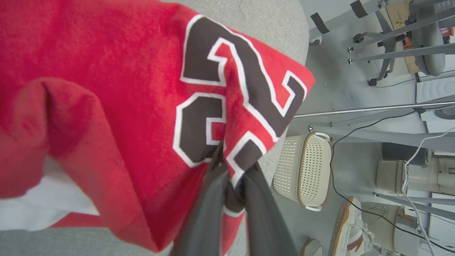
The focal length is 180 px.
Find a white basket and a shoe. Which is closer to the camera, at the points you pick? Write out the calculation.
White basket: at (389, 174), depth ≈ 188.8 cm
Shoe: at (349, 230), depth ≈ 75.6 cm
Compare the depths: 75.6 < 188.8
Answer: shoe
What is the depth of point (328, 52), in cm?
155.9
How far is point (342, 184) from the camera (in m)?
1.504
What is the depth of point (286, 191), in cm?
86.2
